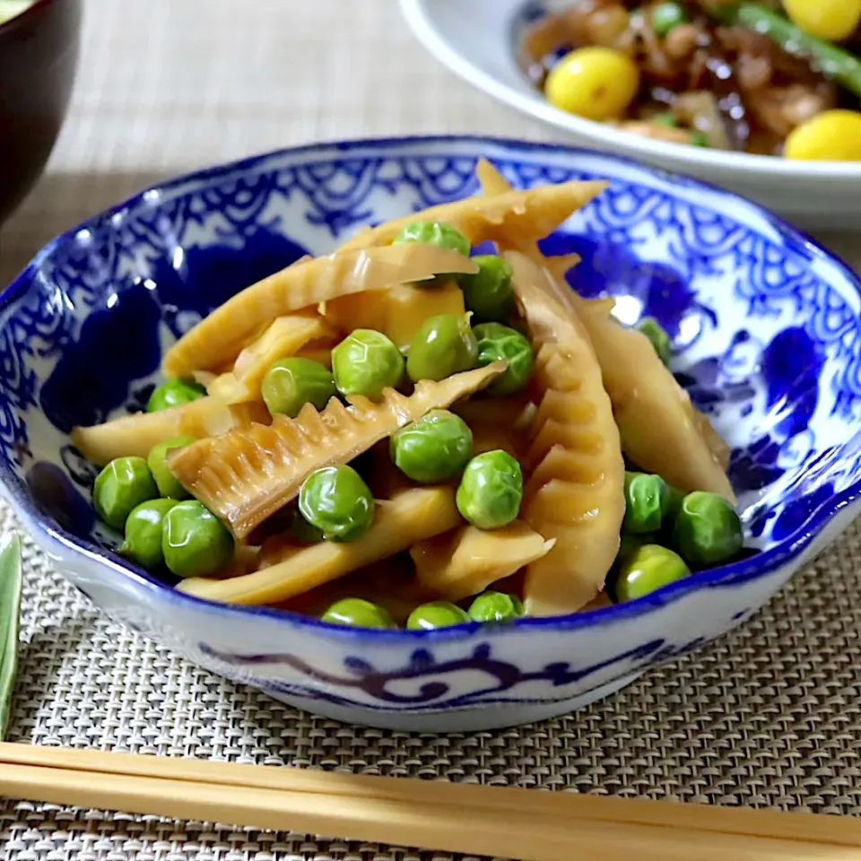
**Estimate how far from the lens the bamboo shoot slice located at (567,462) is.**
7.5 inches

